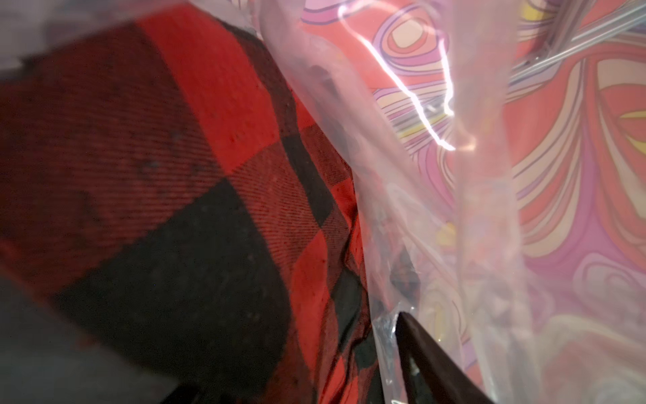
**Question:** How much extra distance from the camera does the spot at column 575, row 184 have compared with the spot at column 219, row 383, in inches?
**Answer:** About 16.2 inches.

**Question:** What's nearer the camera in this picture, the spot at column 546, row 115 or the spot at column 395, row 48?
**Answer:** The spot at column 395, row 48.

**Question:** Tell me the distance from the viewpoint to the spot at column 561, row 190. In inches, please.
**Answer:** About 19.2 inches.

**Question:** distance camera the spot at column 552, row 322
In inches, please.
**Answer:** About 18.4 inches.

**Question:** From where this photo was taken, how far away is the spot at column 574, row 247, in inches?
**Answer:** About 18.3 inches.

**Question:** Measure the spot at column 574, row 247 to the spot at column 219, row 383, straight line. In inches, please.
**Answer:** About 26.8 inches.

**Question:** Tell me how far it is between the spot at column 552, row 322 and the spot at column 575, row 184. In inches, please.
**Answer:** About 10.8 inches.

